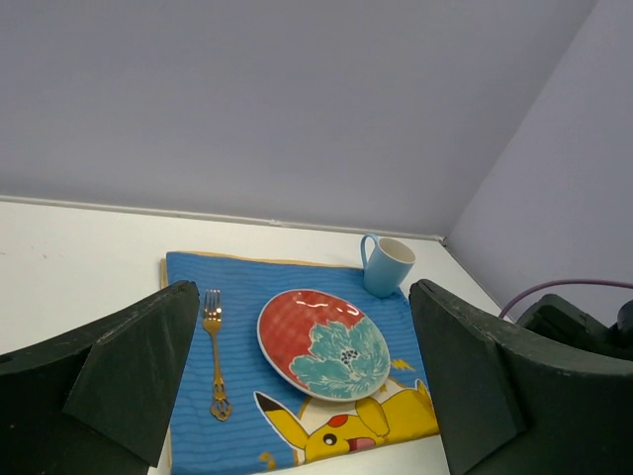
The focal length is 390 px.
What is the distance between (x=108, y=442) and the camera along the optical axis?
8.7 cm

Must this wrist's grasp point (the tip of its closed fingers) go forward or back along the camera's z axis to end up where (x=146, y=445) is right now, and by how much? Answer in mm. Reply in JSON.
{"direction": "back", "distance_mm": 43}

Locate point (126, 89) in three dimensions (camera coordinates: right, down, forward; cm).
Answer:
(-31.3, -24.9, 62.2)

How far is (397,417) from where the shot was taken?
547mm

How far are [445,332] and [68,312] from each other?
54.0 cm

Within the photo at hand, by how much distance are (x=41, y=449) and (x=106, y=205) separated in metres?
0.751

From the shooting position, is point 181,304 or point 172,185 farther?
point 172,185

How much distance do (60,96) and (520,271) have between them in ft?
3.300

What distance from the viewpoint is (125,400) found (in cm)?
9.5

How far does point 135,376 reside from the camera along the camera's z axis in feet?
0.327

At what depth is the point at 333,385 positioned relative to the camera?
1.784 ft

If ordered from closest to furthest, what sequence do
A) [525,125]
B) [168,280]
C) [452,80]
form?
[168,280], [452,80], [525,125]

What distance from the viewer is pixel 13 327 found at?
1.512 feet

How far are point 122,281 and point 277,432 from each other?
32.0 cm

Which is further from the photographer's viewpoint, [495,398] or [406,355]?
[406,355]

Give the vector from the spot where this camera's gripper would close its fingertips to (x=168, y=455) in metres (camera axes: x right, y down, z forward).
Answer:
(-0.152, 0.206, 0.252)

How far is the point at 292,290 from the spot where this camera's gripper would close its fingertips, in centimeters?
51.9

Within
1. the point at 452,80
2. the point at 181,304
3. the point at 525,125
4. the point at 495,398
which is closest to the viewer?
the point at 495,398

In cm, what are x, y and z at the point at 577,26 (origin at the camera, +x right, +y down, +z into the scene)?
(56.6, -47.6, 84.1)

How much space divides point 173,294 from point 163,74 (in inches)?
24.20

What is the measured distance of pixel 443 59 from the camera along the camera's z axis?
78.3 centimetres

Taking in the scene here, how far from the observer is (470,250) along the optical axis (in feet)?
3.538

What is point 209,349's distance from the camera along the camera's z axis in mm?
529

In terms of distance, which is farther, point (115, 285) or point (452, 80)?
point (452, 80)

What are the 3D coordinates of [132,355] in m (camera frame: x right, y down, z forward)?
(-0.048, 0.029, 0.098)

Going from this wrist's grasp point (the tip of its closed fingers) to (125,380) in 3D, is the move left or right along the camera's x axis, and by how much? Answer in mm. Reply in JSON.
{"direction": "left", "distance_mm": 42}

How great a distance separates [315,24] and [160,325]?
67.5cm
